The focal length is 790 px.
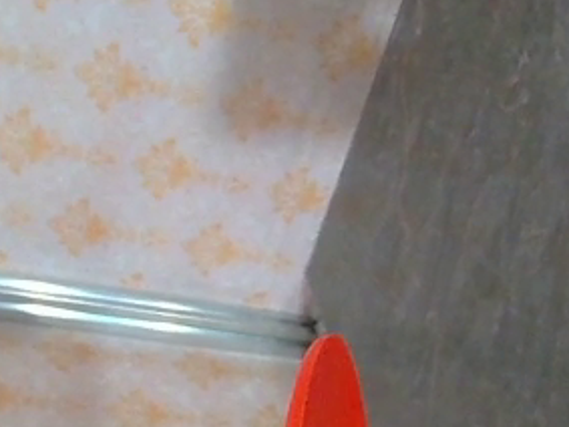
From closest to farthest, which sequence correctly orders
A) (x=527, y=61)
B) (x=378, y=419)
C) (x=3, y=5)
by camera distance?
1. (x=527, y=61)
2. (x=378, y=419)
3. (x=3, y=5)

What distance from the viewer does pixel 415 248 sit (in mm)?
567

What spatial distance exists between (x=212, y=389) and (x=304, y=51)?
0.311 m

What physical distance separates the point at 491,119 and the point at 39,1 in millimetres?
362

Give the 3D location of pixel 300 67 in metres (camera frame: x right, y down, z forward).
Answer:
(0.014, -0.125, 0.687)

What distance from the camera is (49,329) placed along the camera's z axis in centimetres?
72.2

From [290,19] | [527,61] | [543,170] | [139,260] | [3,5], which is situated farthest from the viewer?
[139,260]

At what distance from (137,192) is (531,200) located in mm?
386

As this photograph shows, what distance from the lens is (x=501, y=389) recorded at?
0.436m

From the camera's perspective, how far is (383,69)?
2.236 ft

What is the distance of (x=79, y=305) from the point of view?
0.737 meters

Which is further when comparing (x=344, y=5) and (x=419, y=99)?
(x=344, y=5)

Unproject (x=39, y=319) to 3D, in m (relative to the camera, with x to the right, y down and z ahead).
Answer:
(-0.224, 0.097, 0.720)

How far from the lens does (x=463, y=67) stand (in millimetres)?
545

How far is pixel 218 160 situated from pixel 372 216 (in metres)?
0.155

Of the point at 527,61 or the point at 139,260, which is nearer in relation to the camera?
the point at 527,61

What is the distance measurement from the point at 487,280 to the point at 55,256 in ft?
1.390

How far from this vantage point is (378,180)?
2.131ft

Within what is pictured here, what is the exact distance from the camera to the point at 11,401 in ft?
2.057

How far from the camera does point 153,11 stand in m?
0.644

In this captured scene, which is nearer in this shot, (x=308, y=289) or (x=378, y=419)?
(x=378, y=419)

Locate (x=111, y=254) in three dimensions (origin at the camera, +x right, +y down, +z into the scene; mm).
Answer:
(-162, 39, 741)

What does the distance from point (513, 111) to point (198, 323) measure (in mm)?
404
